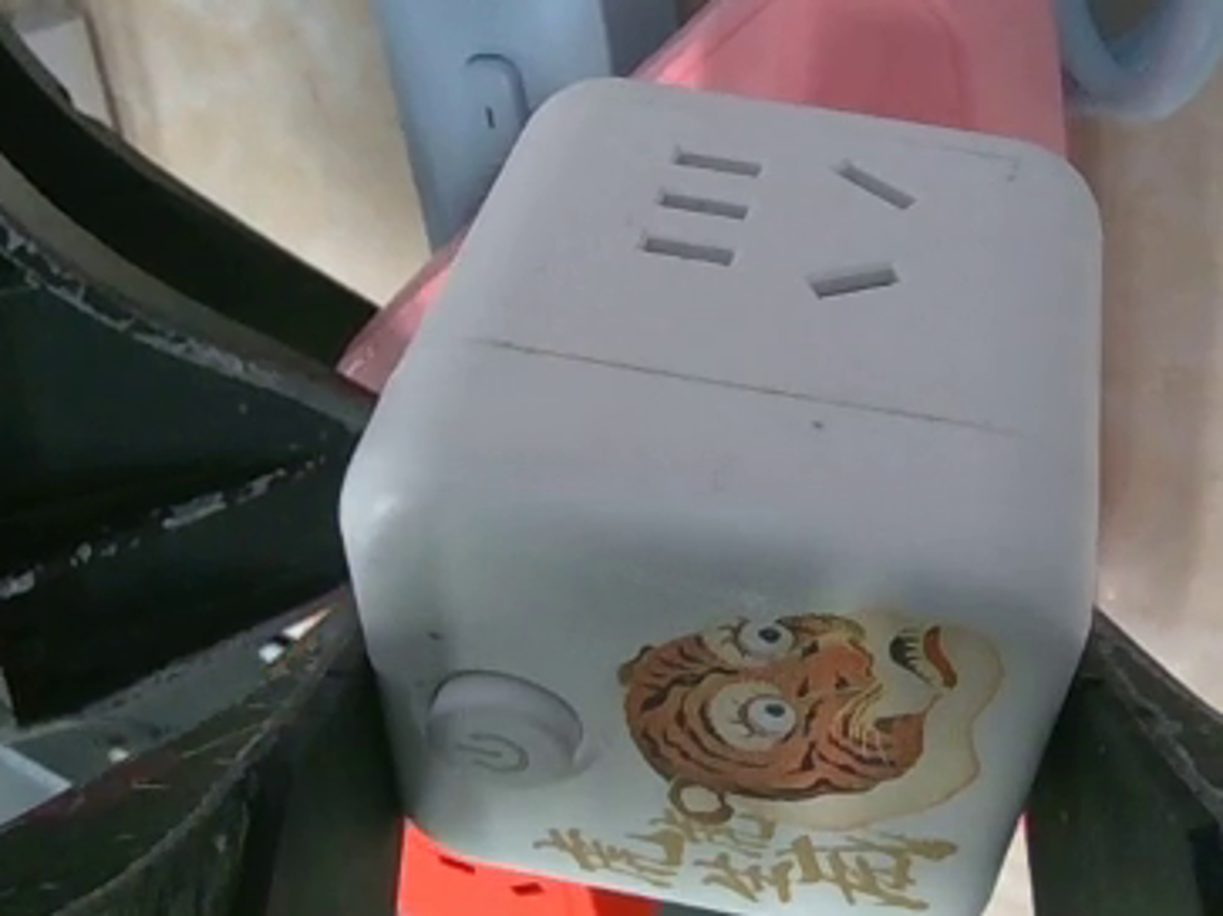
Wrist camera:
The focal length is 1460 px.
With image x growing to the right, if the target is the grey-blue power strip and the gripper is at the white cube adapter, is the error (target x minus gripper x) positive or negative?
negative
In pixel coordinates, is x of the white cube adapter minus x of the grey-blue power strip positive or negative?
positive
Would the lens need a longer focus distance for the white cube adapter than for the grey-blue power strip?
no
Suppose the gripper picks items starting from the bottom of the frame and working up. Which of the white cube adapter or the grey-blue power strip does it pick first?
the white cube adapter
